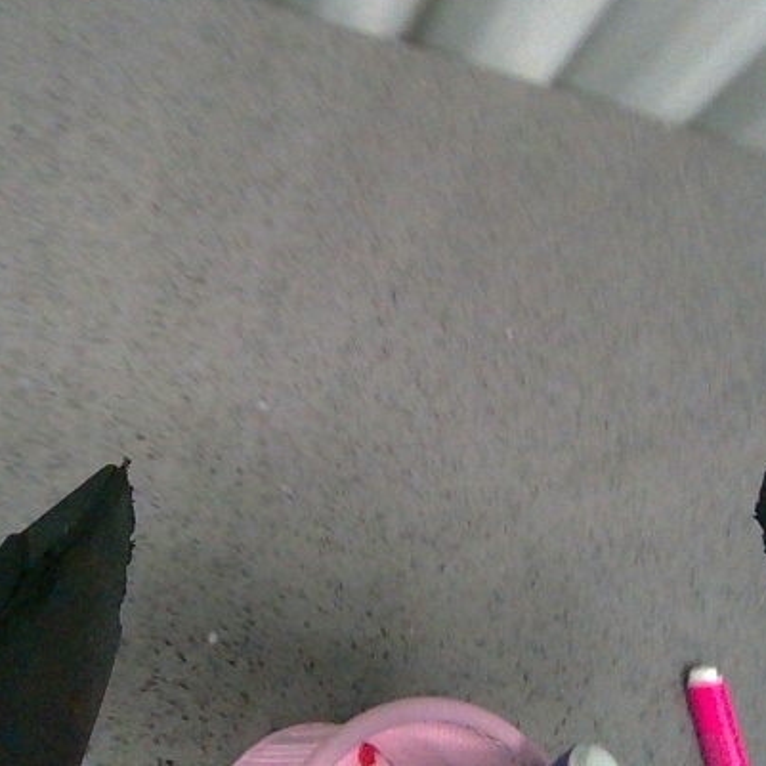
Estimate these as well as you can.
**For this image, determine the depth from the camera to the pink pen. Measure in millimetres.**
325 millimeters

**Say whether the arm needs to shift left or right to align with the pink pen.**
right

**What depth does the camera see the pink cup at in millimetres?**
204 millimeters

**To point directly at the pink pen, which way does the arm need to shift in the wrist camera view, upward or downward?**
down

